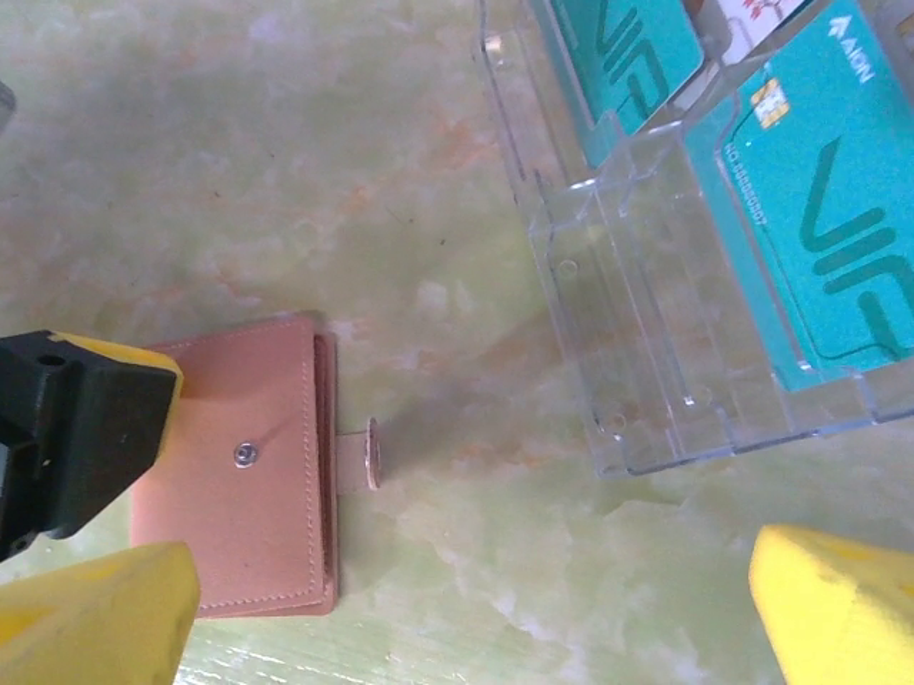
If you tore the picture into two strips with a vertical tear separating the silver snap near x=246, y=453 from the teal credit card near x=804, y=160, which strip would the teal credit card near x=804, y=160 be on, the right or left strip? right
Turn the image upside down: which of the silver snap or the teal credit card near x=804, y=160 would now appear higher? the silver snap
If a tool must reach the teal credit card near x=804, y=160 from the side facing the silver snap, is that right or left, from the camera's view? left
